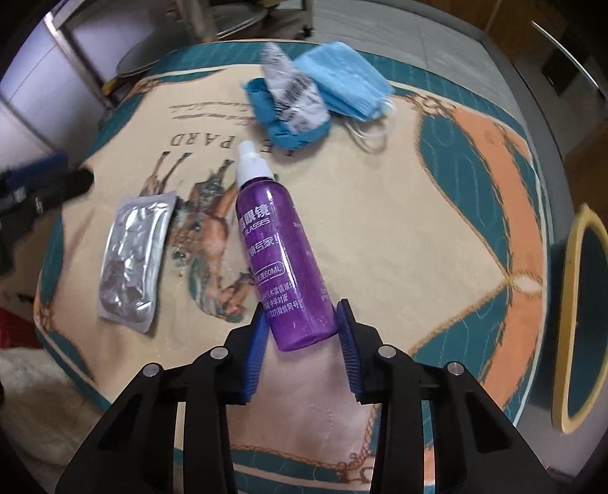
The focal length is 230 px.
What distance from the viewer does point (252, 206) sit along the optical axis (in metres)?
0.11

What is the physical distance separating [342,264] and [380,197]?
51mm

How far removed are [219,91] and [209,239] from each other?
0.15 metres

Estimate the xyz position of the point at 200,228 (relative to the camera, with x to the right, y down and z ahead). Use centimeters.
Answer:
(-6.7, -1.5, 14.1)

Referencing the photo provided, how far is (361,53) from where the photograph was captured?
18.0cm

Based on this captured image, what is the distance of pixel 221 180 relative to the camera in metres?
0.15

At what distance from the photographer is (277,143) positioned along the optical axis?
0.472 feet

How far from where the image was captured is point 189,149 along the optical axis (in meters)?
0.16

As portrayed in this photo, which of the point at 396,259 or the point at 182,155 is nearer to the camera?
the point at 396,259

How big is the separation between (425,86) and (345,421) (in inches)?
11.22

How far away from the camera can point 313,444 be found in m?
0.10

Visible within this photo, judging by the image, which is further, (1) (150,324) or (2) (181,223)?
(2) (181,223)

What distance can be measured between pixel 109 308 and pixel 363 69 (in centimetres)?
26.8

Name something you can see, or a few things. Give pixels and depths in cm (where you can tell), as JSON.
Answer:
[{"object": "clear plastic wrapper", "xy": [293, 95]}, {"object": "patterned blanket", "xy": [380, 228], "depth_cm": 13.8}, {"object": "purple spray bottle", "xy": [281, 243], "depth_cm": 10.4}, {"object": "foil packet", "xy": [133, 258], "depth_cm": 12.5}]

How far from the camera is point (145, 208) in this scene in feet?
0.44

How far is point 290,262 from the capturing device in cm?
10.2

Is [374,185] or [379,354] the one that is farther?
[374,185]

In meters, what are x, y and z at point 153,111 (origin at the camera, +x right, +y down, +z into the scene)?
(-0.158, -0.146, 0.173)
